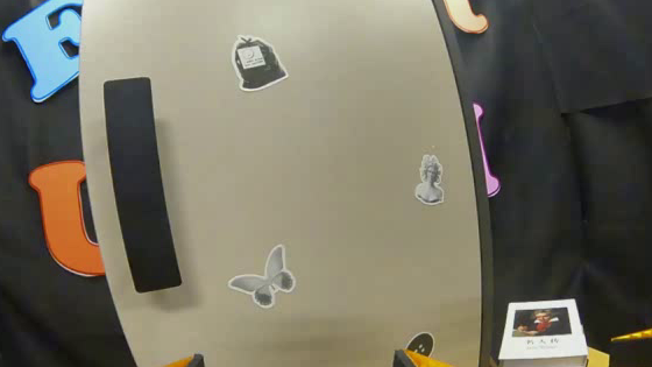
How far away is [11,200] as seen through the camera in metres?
0.602

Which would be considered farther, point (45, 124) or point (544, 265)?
point (544, 265)

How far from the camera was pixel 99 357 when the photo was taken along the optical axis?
639 millimetres

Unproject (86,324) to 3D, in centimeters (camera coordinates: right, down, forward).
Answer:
(-51.8, 34.6, 63.3)

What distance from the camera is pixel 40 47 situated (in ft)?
2.136

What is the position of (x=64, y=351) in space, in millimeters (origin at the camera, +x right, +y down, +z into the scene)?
(-603, 439, 621)

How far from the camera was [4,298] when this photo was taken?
0.583 meters

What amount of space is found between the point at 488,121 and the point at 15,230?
4.060 ft

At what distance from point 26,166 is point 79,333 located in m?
0.443

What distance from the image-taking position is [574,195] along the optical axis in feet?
3.109

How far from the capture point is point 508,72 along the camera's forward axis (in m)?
0.973

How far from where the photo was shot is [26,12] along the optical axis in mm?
628

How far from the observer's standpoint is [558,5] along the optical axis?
86.2 cm

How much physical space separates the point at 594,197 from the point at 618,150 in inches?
7.06

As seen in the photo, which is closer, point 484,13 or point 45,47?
point 45,47

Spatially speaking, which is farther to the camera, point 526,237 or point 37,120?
point 526,237

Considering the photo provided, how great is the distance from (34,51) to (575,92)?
4.760 feet
